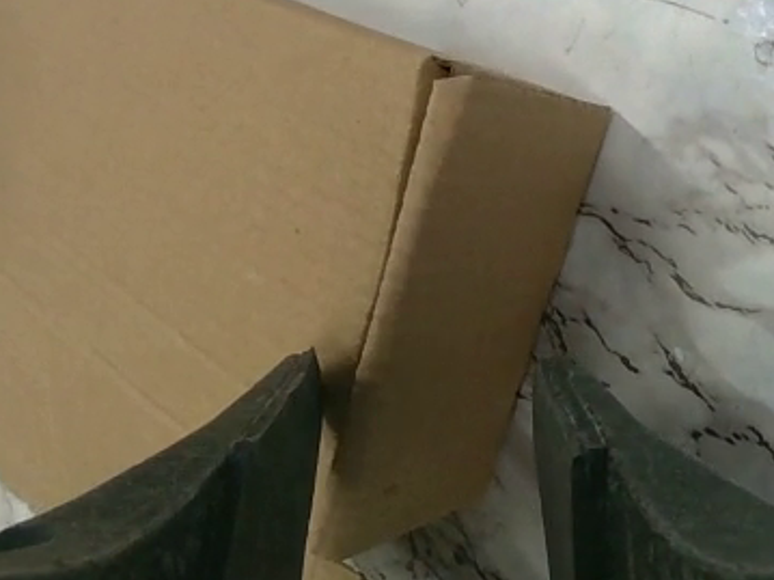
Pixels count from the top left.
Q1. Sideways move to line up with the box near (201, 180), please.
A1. Left 4.6 cm.

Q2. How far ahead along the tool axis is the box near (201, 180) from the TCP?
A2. 4.0 cm.

